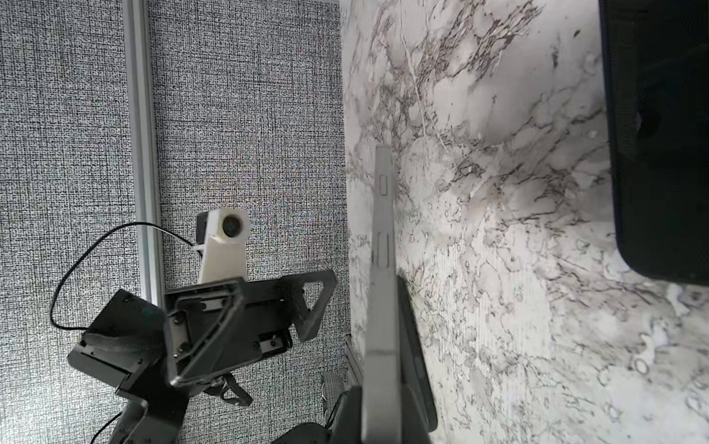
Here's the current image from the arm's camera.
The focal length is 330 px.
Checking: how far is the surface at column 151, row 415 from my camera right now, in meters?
Close to 0.344 m.
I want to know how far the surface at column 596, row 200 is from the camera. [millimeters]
I'd say 135 mm.
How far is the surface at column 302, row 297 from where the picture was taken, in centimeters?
Approximately 34.5 cm.
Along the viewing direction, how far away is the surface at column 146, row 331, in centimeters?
Depth: 33.6 cm.
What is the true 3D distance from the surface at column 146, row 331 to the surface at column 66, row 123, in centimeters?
About 53.4 cm, straight-line.
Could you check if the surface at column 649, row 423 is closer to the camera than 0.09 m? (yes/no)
No
